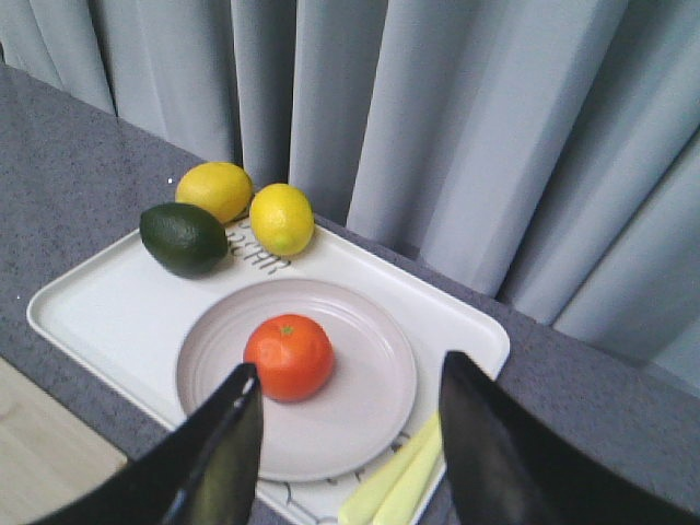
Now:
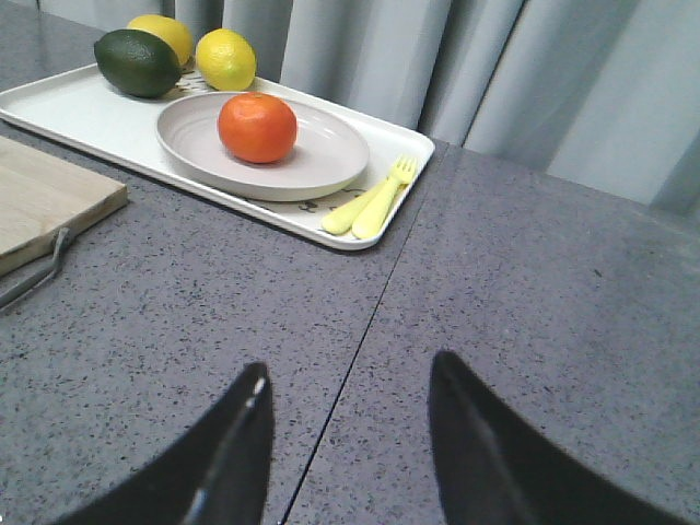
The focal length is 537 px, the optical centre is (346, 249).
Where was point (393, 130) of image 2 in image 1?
[462, 310]
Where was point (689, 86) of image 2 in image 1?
out of view
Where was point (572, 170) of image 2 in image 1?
[694, 372]
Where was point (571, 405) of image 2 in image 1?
out of view
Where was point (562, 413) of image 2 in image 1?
out of view
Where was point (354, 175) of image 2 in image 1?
[390, 438]
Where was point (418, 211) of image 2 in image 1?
hidden
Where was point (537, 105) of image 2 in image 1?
[654, 299]
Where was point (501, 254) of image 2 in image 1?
out of view
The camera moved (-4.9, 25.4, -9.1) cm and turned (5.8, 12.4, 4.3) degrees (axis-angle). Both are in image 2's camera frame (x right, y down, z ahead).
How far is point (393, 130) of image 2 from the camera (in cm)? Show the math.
Same point in image 1: (462, 310)
Lens distortion: small
With the camera's turn undone = (462, 310) rotated by (-5.8, -12.4, -4.3) degrees = (351, 359)
Disparity in y = 359 − 130 = 229 px
Pixels from centre = 359 − 249 = 110 px
Depth = (focal length × move down − pixels from centre × move ahead) ÷ disparity = (537 × 25.4 − 110 × (-9.1)) ÷ 229 = (13639.8 − (-1001)) ÷ 229 = 14640.8 ÷ 229 = 63.9 cm
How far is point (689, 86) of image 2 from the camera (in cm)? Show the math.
Same point in image 1: out of view, so can't triangulate
Depth by eye ≈ 57.5 cm
